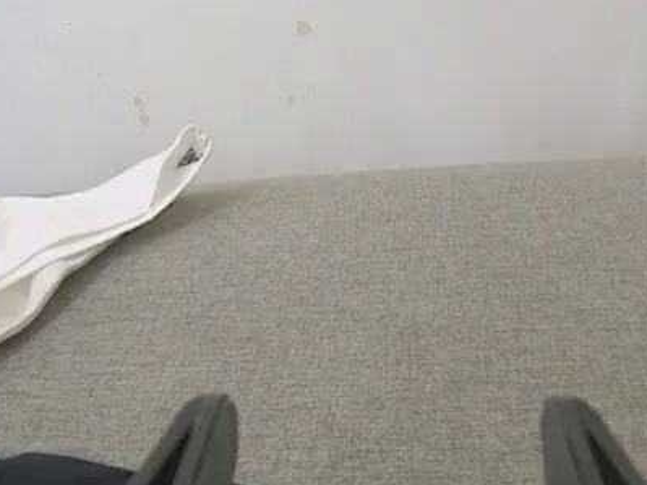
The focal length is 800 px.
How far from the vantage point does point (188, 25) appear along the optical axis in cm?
53.5

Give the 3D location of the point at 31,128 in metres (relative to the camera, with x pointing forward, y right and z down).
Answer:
(0.596, -0.206, -0.078)

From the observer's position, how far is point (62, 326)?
1.092 ft

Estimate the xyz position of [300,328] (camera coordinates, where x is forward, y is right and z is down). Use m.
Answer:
(0.309, -0.009, 0.034)

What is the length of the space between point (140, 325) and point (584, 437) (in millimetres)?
254

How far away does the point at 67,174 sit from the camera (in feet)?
2.014

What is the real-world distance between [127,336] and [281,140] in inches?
10.82

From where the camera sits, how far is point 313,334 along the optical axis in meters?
0.304

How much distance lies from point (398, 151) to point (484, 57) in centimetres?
8.7

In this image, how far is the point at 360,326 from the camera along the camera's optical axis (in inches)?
12.03

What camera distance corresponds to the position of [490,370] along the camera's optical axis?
0.899 ft

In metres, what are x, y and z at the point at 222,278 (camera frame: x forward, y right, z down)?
(0.351, -0.044, 0.016)

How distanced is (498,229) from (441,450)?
0.458ft

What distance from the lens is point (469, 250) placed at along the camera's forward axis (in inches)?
13.60

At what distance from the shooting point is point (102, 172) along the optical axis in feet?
1.991

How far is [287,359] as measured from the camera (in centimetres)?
29.3

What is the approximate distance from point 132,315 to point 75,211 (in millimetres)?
87
